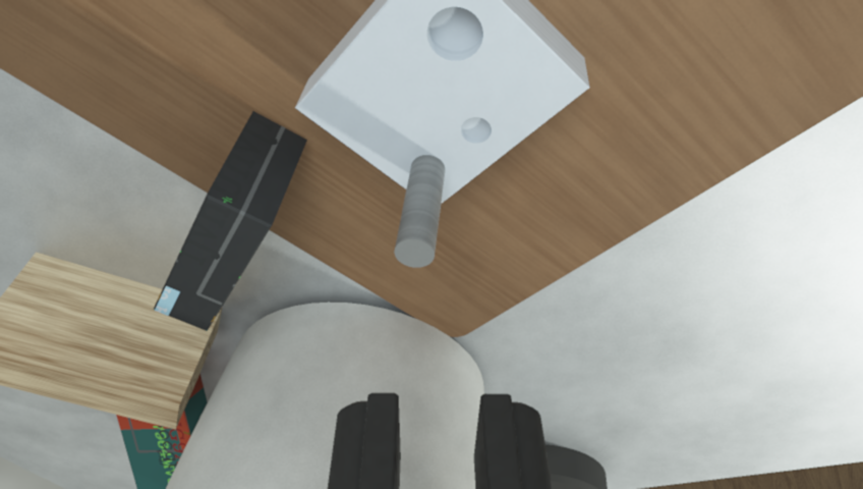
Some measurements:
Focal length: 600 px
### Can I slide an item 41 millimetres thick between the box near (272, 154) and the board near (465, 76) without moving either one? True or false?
false

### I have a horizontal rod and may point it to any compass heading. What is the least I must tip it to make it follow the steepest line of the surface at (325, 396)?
86 degrees

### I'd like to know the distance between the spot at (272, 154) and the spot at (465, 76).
77 millimetres

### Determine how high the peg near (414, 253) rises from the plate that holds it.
42 millimetres

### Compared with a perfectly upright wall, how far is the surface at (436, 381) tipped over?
5 degrees

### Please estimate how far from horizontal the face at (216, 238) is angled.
0 degrees

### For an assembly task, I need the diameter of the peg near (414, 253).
12 millimetres

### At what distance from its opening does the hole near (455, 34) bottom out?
7 millimetres

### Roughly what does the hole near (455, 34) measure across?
17 millimetres

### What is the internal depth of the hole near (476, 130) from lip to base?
3 millimetres

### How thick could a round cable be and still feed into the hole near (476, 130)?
10 millimetres

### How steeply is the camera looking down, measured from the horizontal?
45 degrees

